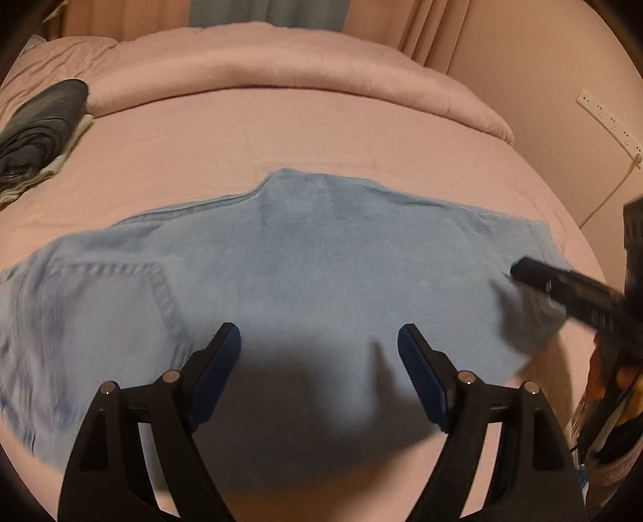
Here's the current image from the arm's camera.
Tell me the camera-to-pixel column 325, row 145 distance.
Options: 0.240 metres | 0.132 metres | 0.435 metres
0.240 metres
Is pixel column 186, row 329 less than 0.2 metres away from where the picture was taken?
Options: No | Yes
Yes
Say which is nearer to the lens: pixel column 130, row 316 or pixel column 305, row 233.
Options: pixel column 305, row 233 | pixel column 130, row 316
pixel column 130, row 316
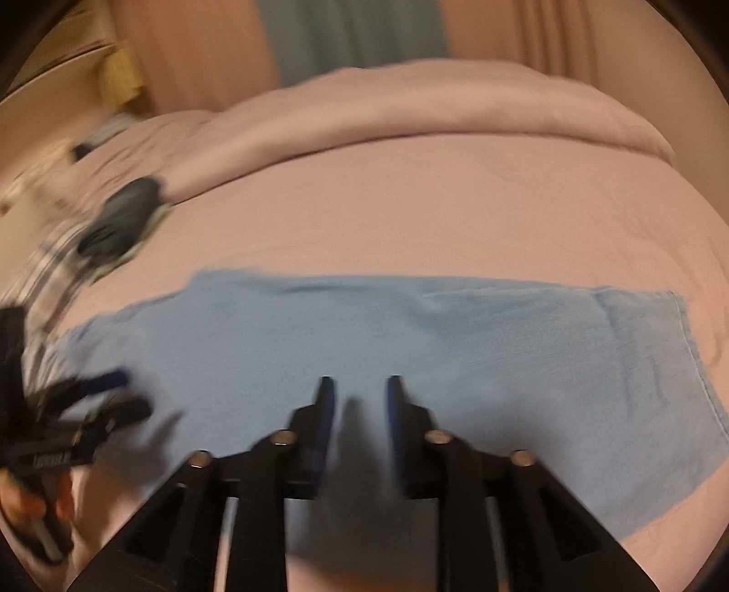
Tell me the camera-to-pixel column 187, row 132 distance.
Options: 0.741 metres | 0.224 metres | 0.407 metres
0.741 metres
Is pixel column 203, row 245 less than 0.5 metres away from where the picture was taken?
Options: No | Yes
Yes
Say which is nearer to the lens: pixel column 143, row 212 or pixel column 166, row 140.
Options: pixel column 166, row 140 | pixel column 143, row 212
pixel column 143, row 212
